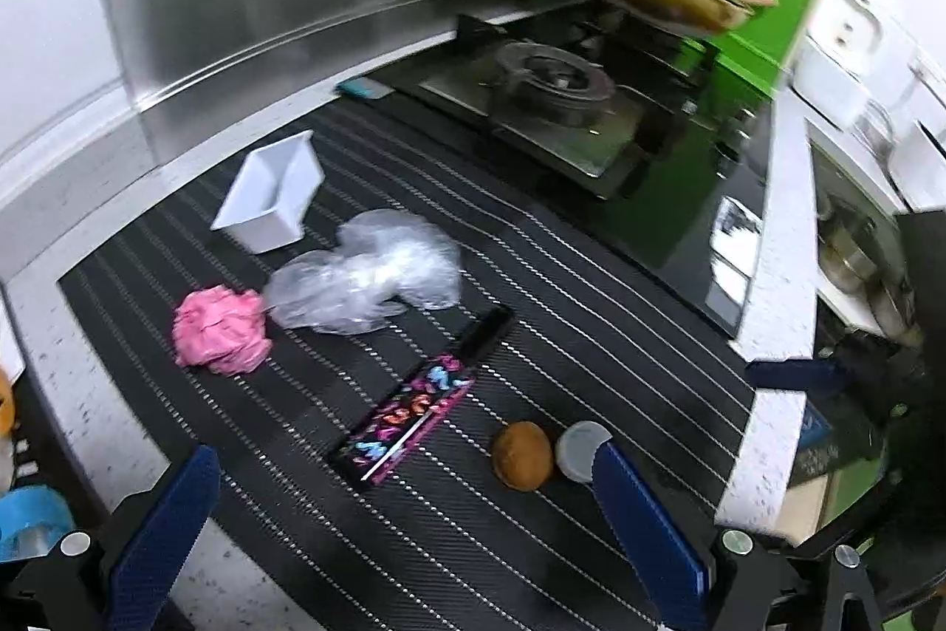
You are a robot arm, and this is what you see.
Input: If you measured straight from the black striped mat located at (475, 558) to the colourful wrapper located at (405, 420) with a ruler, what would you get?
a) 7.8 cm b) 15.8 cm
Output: a)
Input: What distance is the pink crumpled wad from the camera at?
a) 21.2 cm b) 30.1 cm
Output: a)
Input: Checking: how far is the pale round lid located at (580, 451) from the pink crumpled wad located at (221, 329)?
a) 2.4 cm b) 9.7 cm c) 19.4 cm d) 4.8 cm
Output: c)
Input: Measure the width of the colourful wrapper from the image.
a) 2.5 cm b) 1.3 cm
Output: a)
